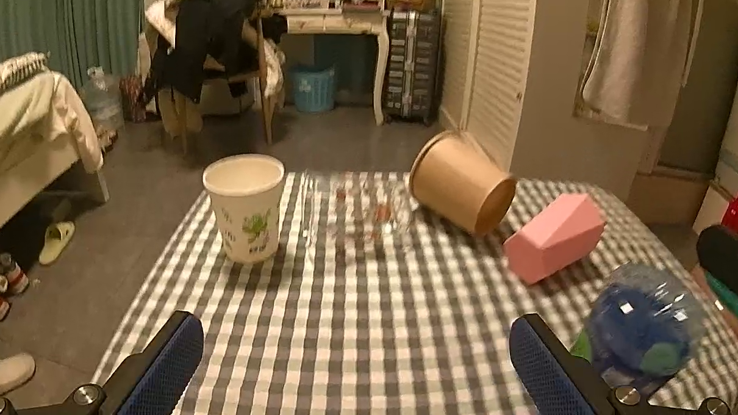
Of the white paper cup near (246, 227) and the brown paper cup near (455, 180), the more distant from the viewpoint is the brown paper cup.
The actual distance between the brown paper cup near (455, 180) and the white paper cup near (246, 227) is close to 19.9 cm.
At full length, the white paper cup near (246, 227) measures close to 9.8 cm.
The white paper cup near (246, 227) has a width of 5.6 cm.
